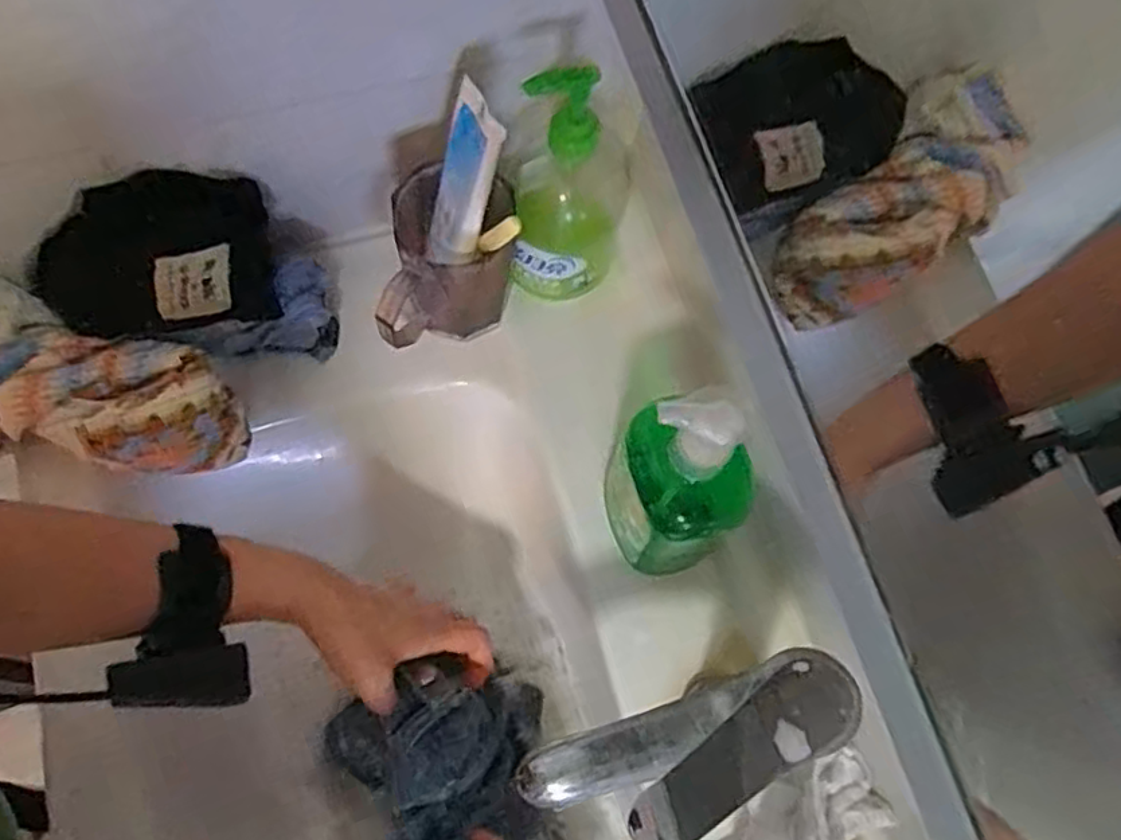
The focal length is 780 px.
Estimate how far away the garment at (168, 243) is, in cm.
50.9
